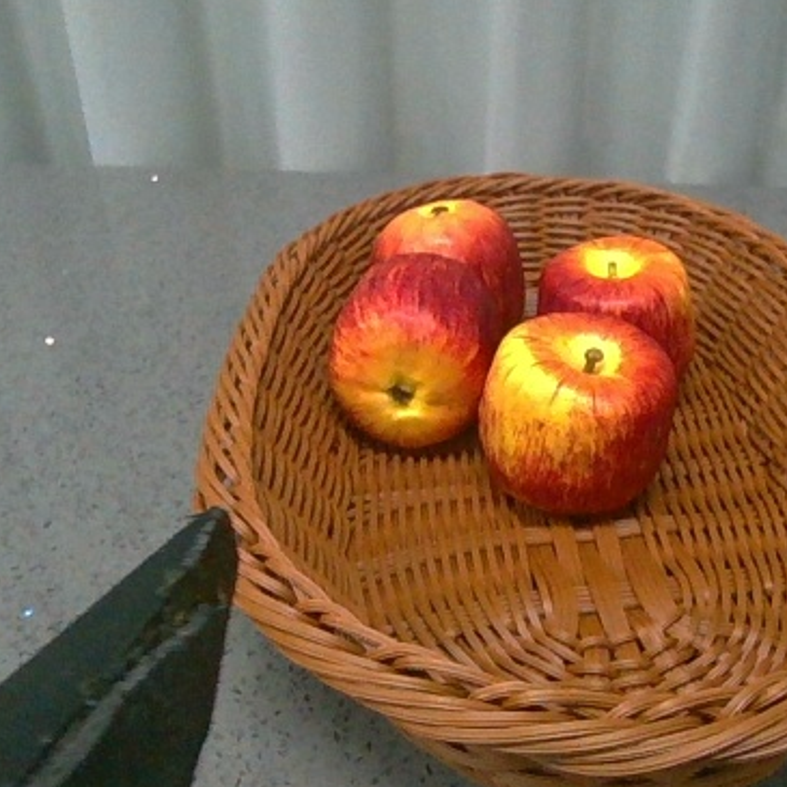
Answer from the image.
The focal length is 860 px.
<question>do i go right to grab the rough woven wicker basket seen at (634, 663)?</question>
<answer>yes</answer>
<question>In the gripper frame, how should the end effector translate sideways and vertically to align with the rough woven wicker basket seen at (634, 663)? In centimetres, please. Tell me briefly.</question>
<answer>Shift 3.6 cm right and 14.0 cm down.</answer>
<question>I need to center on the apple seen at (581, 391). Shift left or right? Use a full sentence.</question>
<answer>Compared with the jaws, the apple seen at (581, 391) is off to the right.</answer>
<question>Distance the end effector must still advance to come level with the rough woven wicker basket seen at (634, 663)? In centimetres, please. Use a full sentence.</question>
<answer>Projected onto the approach axis, the distance from the fingertips to the rough woven wicker basket seen at (634, 663) comes to 9.5 cm.</answer>
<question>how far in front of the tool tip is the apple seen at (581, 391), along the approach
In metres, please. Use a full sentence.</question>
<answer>Looking down the gripper's axis, the fingertips are behind the apple seen at (581, 391) by 0.156 m.</answer>
